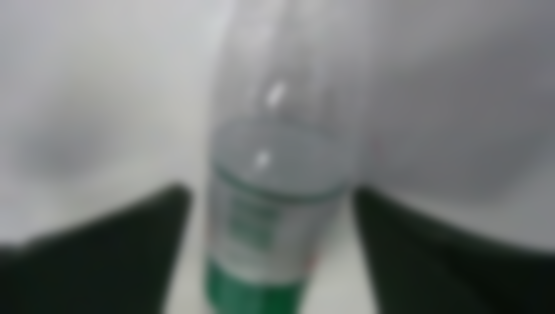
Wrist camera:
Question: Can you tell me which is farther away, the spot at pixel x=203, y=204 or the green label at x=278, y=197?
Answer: the spot at pixel x=203, y=204

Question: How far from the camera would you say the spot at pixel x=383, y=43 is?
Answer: approx. 12.3 cm

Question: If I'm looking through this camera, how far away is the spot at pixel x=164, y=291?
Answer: approx. 11.7 cm

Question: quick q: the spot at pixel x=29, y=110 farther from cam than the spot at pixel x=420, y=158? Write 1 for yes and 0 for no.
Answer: 1

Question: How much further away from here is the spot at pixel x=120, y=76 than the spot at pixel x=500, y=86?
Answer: approx. 5.8 cm

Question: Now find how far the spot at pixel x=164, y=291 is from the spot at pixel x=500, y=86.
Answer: approx. 16.5 cm

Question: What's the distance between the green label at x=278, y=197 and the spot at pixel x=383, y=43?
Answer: approx. 8.1 cm

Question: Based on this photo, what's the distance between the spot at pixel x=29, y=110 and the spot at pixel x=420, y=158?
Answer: approx. 27.7 cm

